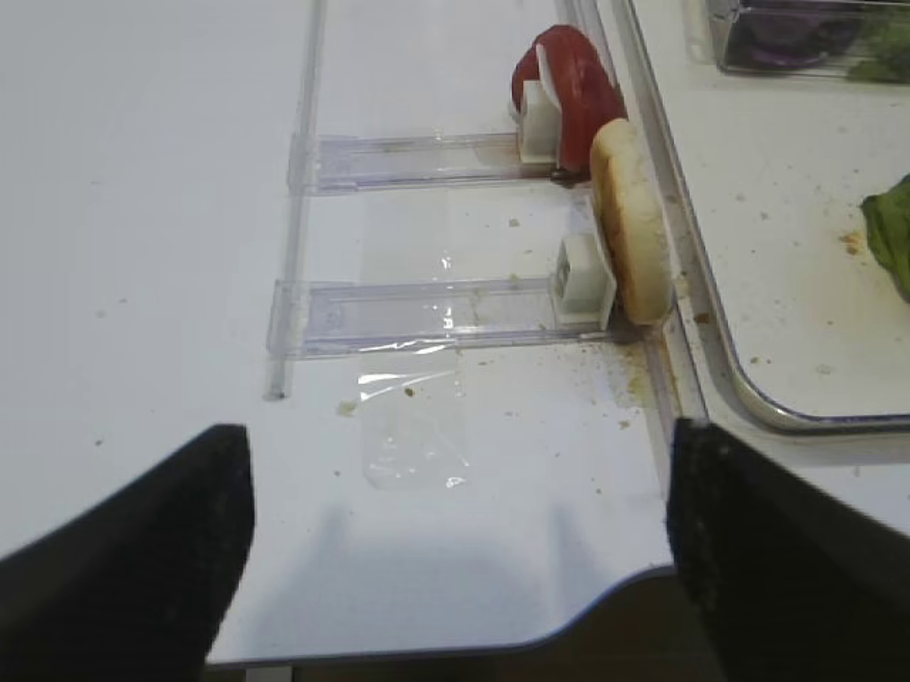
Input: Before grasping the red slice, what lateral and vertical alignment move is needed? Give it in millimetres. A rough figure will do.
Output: 65 millimeters right; 41 millimeters up.
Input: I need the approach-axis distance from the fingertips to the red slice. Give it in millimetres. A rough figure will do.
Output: 242 millimeters.
